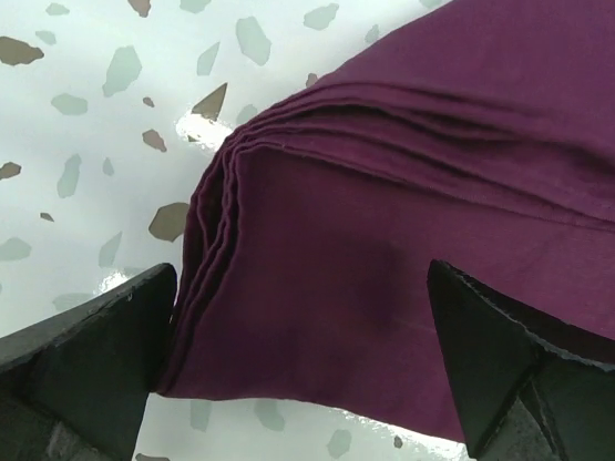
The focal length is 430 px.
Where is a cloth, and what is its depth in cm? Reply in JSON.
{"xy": [494, 140], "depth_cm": 16.6}
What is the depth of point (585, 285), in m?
0.172
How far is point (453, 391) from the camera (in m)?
0.123
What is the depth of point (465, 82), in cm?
15.7
